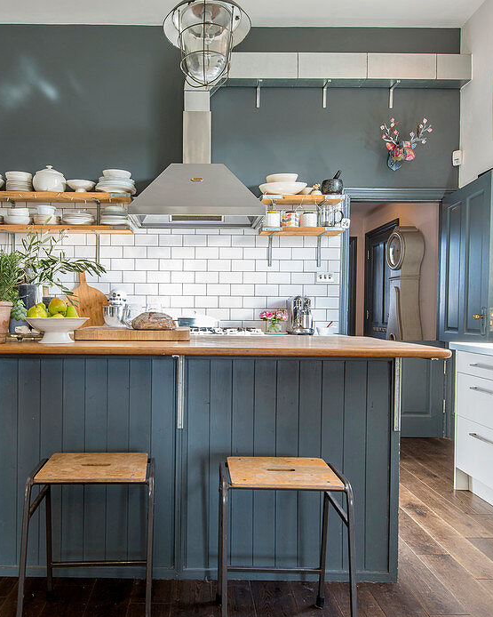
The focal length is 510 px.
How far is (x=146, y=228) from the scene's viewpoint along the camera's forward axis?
14.0 feet

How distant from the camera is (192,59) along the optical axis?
6.76 ft

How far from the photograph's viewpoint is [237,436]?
2.15 m

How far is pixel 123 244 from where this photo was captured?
4.28 meters

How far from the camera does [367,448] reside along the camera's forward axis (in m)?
2.20

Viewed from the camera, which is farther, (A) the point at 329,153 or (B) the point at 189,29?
(A) the point at 329,153

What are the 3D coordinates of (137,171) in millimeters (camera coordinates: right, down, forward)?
(-937, -1164, 4310)

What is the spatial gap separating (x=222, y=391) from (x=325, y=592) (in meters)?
0.90

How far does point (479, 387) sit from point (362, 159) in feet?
7.28

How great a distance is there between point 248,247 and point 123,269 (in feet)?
3.55

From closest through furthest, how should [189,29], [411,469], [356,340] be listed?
[189,29]
[356,340]
[411,469]

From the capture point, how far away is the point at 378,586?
2.17 meters

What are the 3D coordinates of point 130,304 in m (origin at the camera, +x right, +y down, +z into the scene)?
(-0.99, -0.03, 4.25)

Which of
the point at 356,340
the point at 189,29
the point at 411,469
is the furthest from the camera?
the point at 411,469

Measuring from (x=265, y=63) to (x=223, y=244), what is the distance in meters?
1.51

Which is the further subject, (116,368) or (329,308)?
(329,308)

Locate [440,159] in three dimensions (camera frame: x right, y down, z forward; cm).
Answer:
(164, -127, 461)

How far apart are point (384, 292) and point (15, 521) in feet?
17.4

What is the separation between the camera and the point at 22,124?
4222 mm

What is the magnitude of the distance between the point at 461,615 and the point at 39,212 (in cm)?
369

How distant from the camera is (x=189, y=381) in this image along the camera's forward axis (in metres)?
2.12

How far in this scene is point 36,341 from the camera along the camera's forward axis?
2.00 metres

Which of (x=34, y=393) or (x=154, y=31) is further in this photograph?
(x=154, y=31)
